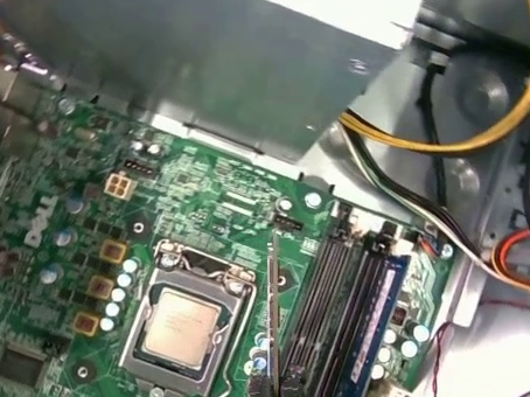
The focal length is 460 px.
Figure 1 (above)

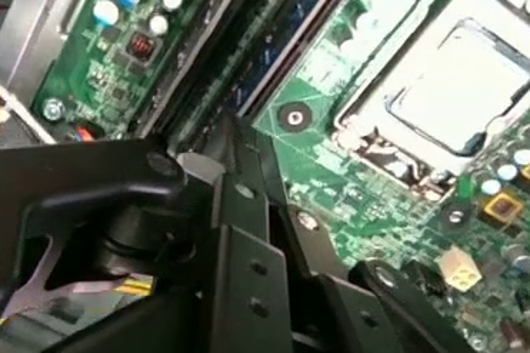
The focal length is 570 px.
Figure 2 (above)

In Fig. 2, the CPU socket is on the right.
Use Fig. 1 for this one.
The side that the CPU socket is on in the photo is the left.
